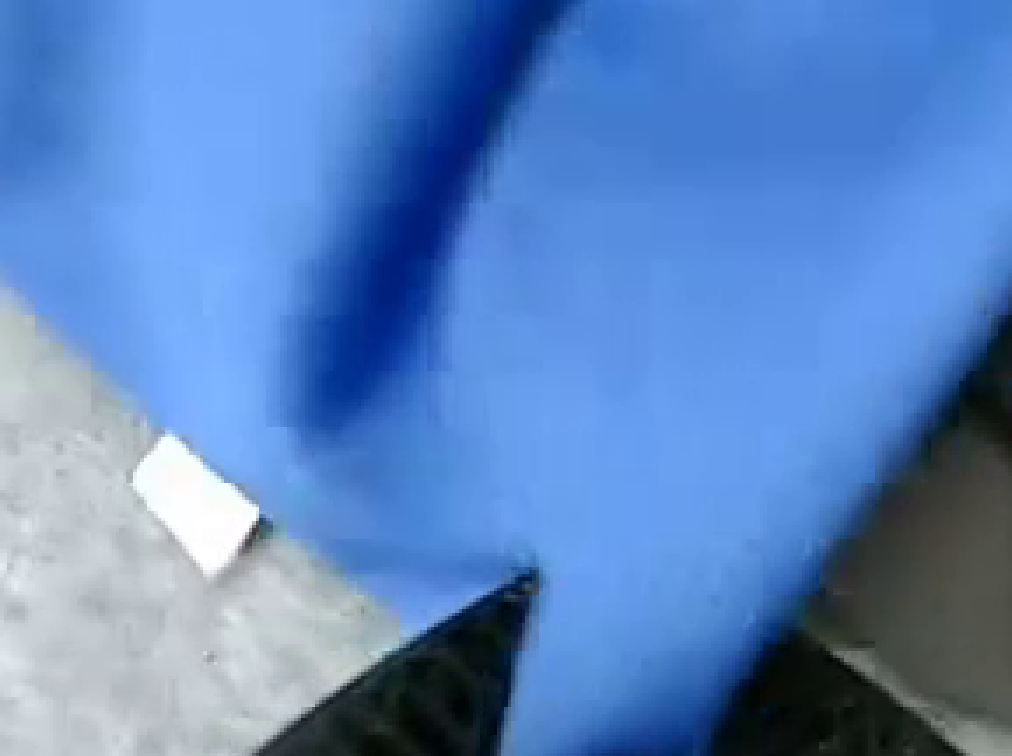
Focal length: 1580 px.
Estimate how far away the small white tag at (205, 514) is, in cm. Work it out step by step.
True span ≈ 1.4 cm
Edges: (145, 454), (244, 553)
Span in pixels = sqrt((244 - 145)^2 + (553 - 454)^2) = 140 px
Depth = focal length * true span / span in pixels = 1580 * 1.4 / 140 = 15.8 cm
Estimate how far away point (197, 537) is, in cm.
16.3
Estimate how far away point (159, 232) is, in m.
0.14
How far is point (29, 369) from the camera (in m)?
0.16
